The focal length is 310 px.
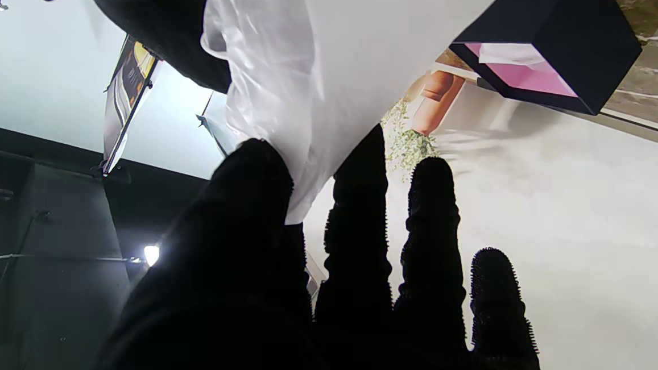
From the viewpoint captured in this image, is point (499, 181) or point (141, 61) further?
point (141, 61)

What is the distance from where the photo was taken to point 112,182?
288.0 centimetres

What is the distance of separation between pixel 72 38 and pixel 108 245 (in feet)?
4.919

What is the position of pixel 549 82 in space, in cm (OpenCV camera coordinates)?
(25.2, -11.8, 34.6)

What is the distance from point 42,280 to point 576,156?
2849mm

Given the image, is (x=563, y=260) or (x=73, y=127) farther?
(x=73, y=127)

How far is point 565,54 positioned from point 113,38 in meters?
2.780

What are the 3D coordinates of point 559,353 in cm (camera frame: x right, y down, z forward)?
(36.0, 26.4, 46.5)

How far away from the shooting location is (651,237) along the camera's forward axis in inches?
16.88

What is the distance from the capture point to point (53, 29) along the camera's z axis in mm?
2136

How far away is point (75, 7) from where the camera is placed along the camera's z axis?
2.064 m

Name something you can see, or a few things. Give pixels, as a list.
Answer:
- white glove (324, 64)

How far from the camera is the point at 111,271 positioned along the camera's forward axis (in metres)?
2.288

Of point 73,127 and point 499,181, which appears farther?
point 73,127

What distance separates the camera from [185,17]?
152 mm

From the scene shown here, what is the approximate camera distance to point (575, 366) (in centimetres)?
44.4

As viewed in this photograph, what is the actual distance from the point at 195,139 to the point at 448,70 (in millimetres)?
2739

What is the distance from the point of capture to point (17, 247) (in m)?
2.255
